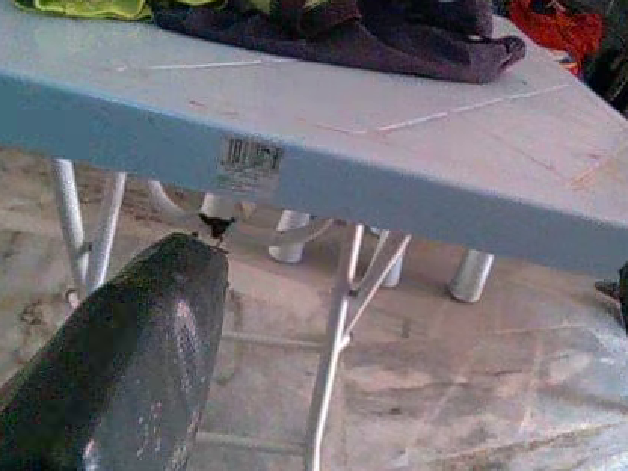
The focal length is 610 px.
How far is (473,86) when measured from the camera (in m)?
0.488

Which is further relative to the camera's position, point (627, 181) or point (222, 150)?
point (627, 181)

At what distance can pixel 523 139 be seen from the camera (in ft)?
1.335

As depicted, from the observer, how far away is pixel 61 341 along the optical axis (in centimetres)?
7.1

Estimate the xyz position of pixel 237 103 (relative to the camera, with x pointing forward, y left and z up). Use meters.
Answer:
(0.325, 0.039, 0.069)

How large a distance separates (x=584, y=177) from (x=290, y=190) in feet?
0.649

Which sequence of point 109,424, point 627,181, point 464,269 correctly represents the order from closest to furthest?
point 109,424
point 627,181
point 464,269

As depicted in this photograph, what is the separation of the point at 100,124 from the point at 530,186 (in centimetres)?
22.9

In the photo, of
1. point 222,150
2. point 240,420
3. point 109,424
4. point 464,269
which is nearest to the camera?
point 109,424

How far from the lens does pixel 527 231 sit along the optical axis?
334mm

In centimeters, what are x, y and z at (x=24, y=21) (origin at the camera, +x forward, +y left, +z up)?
(34.4, 15.3, 11.4)

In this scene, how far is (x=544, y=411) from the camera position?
1254 millimetres

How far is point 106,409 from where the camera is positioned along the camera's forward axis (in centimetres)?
6.3

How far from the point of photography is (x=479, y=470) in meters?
1.095

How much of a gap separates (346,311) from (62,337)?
0.796 meters

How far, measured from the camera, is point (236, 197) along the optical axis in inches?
12.47

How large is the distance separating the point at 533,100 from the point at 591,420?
39.54 inches

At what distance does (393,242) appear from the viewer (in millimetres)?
791

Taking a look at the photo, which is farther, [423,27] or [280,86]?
[423,27]

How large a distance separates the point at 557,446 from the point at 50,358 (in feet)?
4.238

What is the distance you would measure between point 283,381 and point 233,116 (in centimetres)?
92.2

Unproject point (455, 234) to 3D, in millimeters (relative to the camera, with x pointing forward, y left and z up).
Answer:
(331, -78, 0)

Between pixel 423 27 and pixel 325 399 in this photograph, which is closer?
pixel 423 27
